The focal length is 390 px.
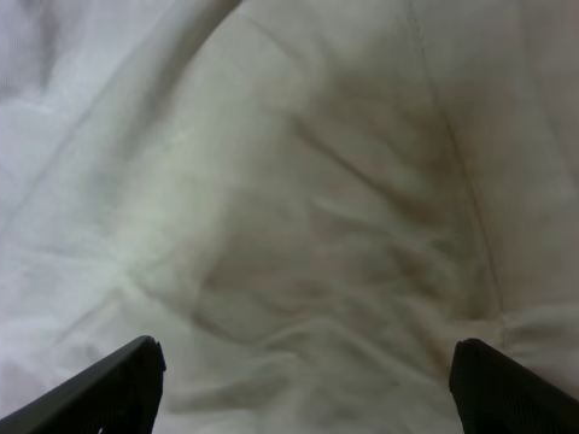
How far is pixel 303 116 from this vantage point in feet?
0.44

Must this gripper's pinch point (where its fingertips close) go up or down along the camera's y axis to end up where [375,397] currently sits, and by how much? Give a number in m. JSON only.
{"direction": "down", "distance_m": 0.027}

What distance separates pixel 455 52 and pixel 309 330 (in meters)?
0.10

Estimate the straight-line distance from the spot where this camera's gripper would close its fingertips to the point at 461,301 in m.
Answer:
0.07

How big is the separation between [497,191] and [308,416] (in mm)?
99

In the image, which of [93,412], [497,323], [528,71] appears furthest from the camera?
[497,323]

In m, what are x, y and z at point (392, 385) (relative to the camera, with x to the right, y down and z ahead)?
(0.036, 0.058, 0.133)

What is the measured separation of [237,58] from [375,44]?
46mm

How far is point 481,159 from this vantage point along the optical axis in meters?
0.12

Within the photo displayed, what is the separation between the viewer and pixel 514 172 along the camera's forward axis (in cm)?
12.1

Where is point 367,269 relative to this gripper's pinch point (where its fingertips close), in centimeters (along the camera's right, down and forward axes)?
(2.3, -1.6, 4.1)

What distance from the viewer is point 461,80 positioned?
0.390 feet

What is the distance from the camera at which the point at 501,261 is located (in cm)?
12.9

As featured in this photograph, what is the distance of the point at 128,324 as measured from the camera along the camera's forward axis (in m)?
0.15

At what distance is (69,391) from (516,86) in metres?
0.14

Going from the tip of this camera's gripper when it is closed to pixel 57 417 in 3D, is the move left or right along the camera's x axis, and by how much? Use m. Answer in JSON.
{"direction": "left", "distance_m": 0.039}

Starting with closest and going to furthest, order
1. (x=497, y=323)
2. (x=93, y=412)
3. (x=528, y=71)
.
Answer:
1. (x=93, y=412)
2. (x=528, y=71)
3. (x=497, y=323)

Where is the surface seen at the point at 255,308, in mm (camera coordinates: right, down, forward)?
(-12, 32, 140)

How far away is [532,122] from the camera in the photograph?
0.12 meters

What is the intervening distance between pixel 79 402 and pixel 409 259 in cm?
10.5

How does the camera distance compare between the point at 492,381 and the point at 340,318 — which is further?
the point at 340,318

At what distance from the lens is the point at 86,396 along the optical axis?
0.07 m

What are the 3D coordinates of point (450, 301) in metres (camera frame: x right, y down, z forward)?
(0.057, 0.030, 0.135)

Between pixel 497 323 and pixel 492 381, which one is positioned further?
pixel 497 323

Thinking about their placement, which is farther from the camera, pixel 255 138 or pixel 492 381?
pixel 255 138

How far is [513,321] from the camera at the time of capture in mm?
133

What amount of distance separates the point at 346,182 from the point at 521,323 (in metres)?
0.08
